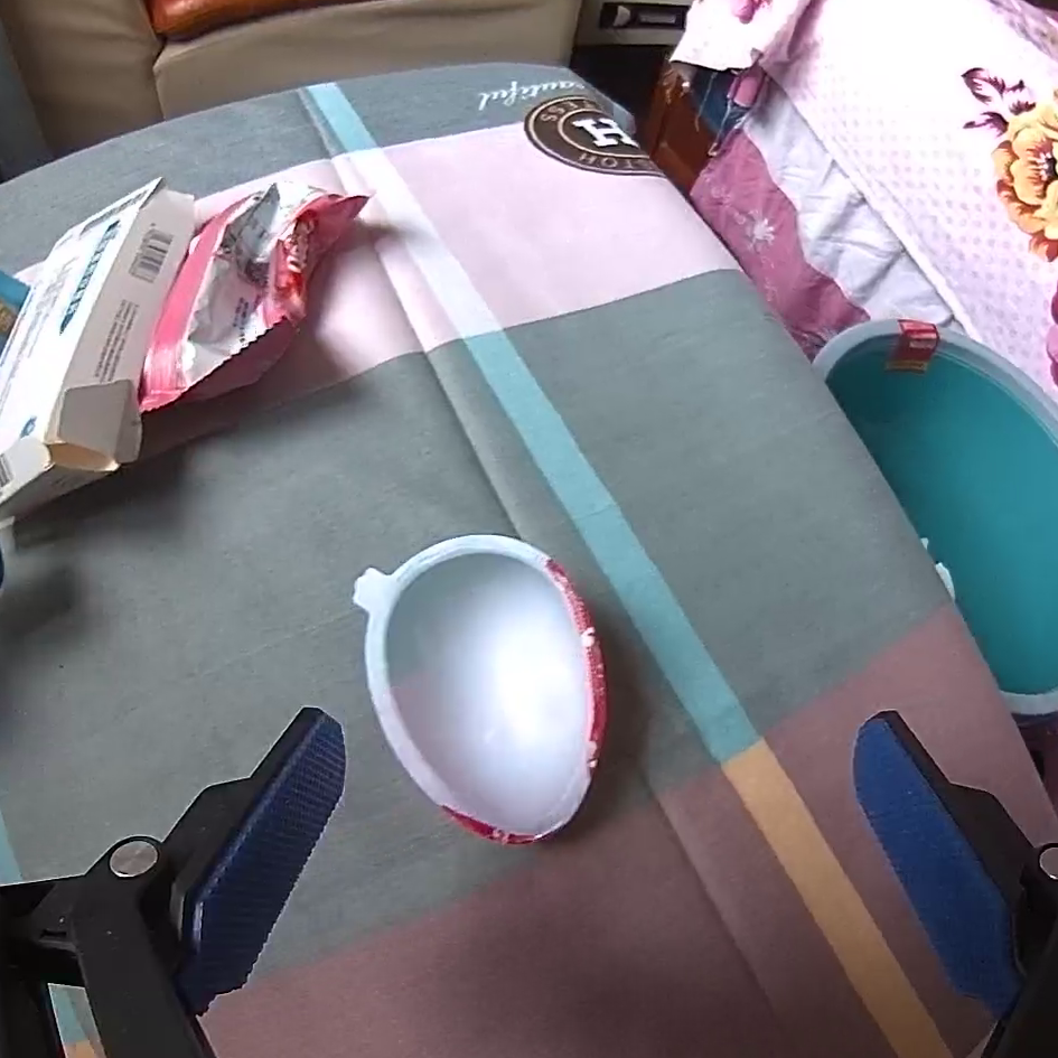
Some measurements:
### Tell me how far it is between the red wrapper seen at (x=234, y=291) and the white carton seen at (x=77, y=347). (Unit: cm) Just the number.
5.6

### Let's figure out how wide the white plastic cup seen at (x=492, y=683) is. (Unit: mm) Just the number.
54

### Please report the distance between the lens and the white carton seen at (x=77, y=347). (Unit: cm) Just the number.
15.6

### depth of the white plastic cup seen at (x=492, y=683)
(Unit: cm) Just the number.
16.1

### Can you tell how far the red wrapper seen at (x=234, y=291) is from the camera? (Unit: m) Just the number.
0.192

